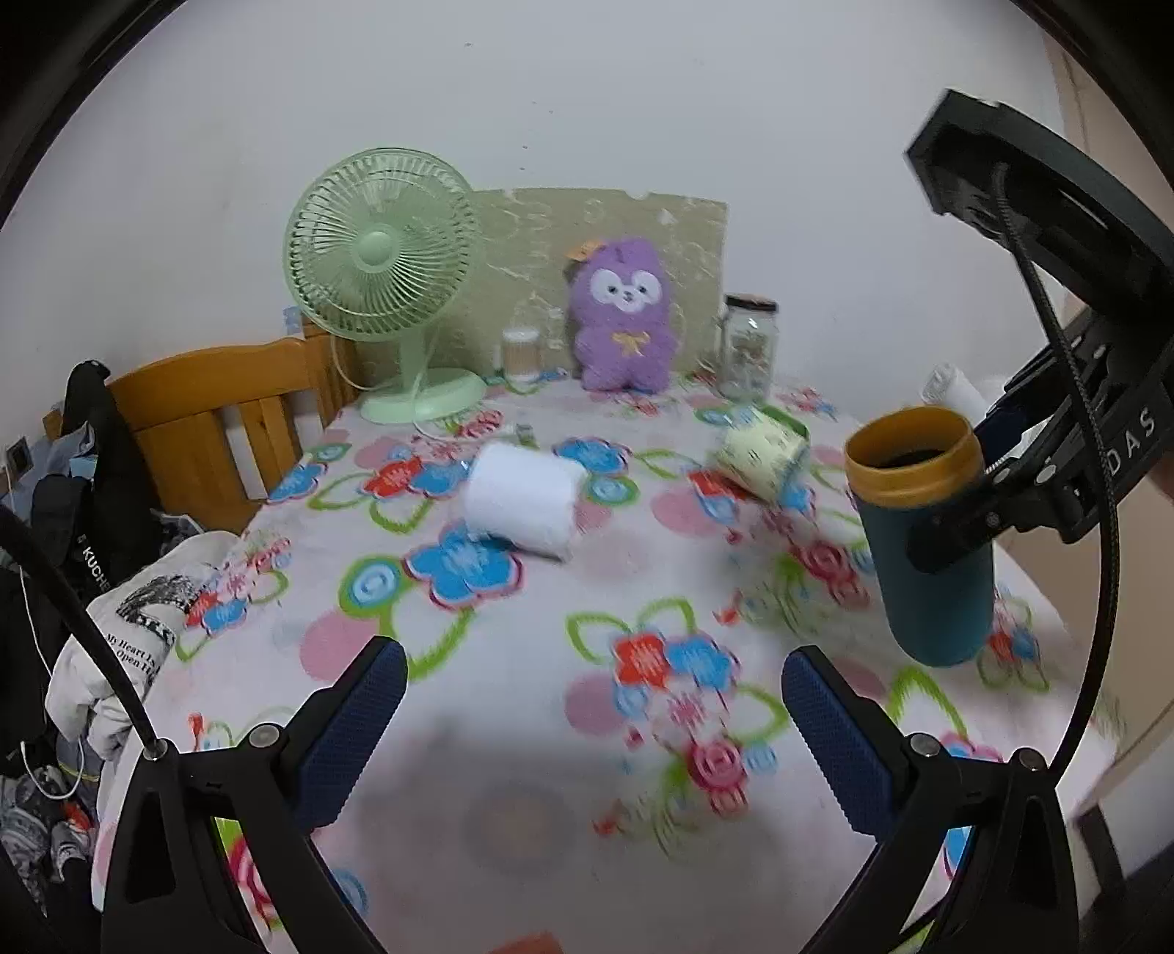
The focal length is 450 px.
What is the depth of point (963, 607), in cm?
13.7
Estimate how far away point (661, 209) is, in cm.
54.3
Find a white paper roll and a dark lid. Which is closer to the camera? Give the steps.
White paper roll: at (519, 494), depth: about 27.5 cm
Dark lid: at (752, 303), depth: about 50.2 cm
Comparison: 27.5 < 50.2
Closer: white paper roll
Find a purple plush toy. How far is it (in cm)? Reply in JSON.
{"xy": [625, 343], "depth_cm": 55.0}
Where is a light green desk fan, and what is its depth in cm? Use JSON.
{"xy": [381, 240], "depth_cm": 34.4}
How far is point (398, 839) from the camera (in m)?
0.142
